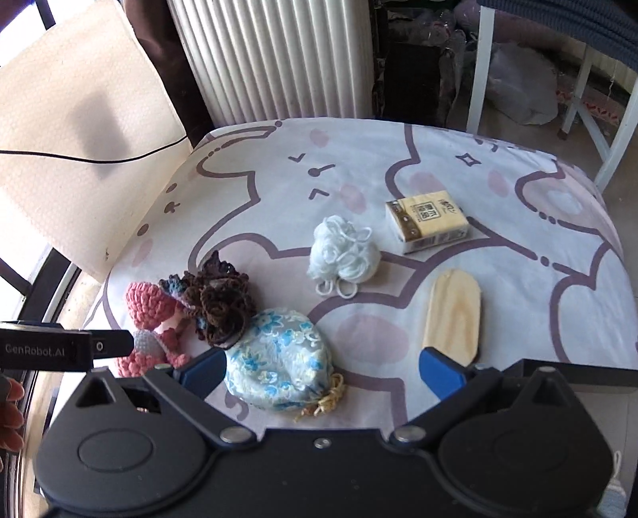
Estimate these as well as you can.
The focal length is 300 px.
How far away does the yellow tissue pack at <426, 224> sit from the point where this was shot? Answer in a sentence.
I'd estimate 27.8 cm.

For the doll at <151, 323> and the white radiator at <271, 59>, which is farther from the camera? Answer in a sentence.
The white radiator is the farther one.

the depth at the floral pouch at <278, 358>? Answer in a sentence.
It's about 22.9 cm away.

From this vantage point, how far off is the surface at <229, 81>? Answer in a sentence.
It's 45.8 cm away.

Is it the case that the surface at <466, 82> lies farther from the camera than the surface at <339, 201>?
Yes.

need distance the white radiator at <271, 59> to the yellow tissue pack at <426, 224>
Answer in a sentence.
They're about 39.5 cm apart.

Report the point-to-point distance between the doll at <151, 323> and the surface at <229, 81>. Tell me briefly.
About 46.7 cm.

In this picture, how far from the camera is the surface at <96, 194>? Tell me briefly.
Close to 32.8 cm.

